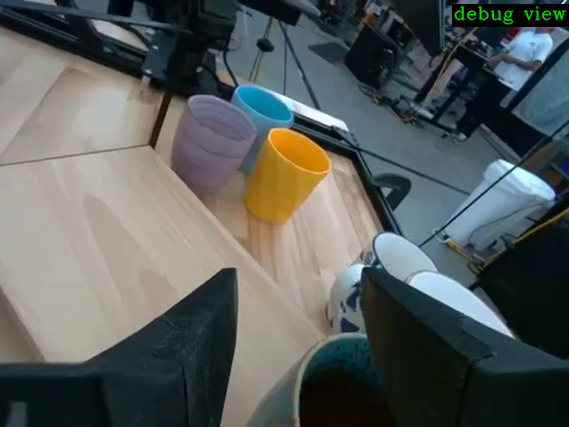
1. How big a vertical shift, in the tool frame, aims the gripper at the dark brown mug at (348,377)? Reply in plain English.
In the gripper's frame, the dark brown mug at (348,377) sits relative to its pointing line, up or down, at 108 millimeters down.
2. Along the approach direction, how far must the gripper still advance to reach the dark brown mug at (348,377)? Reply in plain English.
Along the tool axis, the dark brown mug at (348,377) sits beyond the tool tip by 77 millimeters.
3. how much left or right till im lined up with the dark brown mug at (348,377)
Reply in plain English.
The horizontal offset in the image from the tool tip to the dark brown mug at (348,377) is 35 millimeters to the right.
